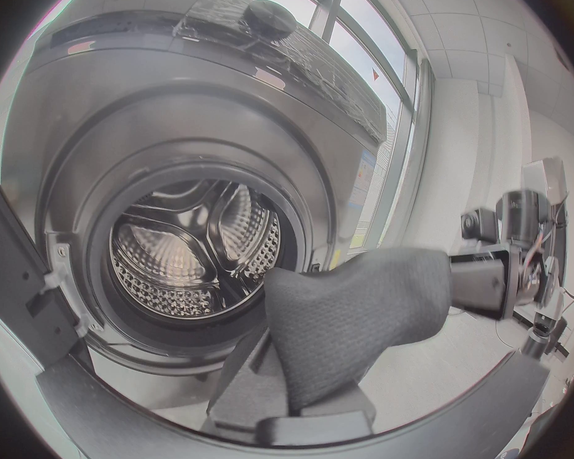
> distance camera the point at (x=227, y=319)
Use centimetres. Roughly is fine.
around 31 centimetres
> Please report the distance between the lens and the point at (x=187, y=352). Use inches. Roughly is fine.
around 8 inches
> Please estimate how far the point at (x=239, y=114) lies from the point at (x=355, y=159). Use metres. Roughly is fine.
around 0.20 metres
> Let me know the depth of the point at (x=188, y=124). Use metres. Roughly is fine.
around 0.12 metres
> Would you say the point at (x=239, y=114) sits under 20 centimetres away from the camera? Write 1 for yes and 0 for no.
1
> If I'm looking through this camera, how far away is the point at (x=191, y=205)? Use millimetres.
around 389 millimetres
